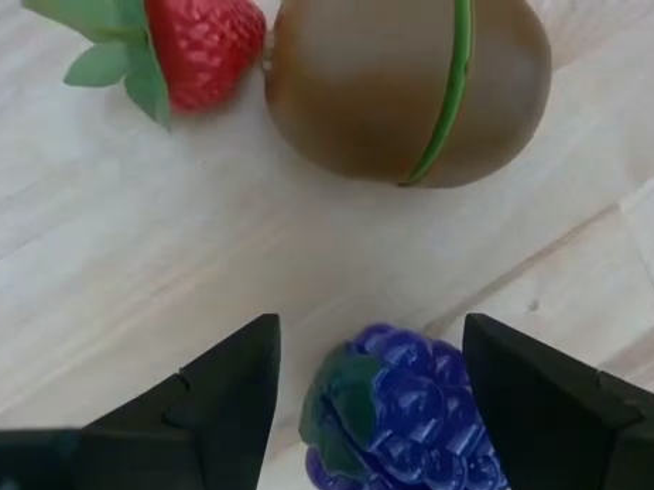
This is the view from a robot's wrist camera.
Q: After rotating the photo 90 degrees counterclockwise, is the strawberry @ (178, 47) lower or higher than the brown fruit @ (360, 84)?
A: lower
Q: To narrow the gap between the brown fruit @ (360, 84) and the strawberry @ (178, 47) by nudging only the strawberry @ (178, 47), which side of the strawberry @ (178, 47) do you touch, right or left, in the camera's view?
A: left
